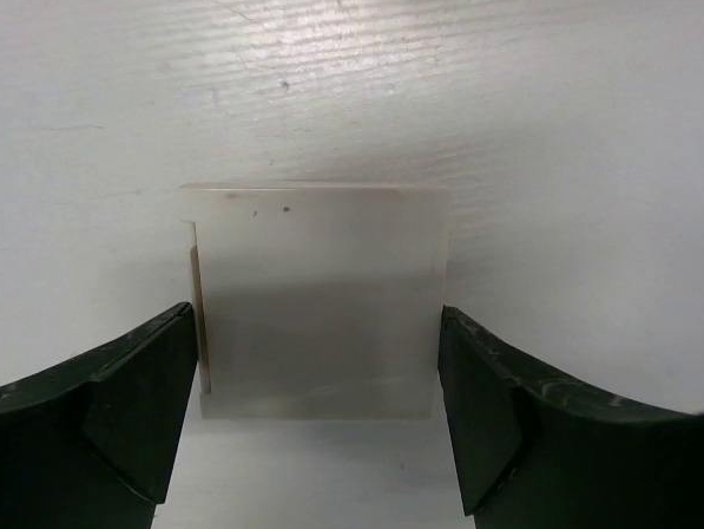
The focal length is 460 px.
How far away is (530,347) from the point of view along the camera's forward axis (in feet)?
0.592

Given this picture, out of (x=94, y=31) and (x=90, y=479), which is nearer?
(x=90, y=479)

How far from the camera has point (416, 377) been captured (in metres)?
0.151

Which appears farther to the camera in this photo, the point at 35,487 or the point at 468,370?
the point at 468,370

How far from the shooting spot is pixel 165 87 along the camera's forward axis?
15.1 cm

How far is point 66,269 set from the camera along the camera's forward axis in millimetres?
172

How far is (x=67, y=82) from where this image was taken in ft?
0.494

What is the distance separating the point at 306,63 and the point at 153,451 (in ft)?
0.398

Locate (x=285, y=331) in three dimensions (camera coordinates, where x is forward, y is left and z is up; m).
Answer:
(0.144, 0.021, -0.021)

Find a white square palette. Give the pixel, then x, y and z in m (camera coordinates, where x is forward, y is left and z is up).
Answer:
[320, 242], at (0.136, 0.009, 0.006)

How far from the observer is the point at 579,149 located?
0.157m

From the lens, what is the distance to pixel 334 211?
133 millimetres

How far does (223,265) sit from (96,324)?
3.14 inches

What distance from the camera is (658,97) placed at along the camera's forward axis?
152mm

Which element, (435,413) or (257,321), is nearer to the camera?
(257,321)

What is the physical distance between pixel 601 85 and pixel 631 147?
2.3 cm

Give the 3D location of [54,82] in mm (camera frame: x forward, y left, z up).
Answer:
(151, 100, 61)

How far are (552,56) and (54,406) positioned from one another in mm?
161
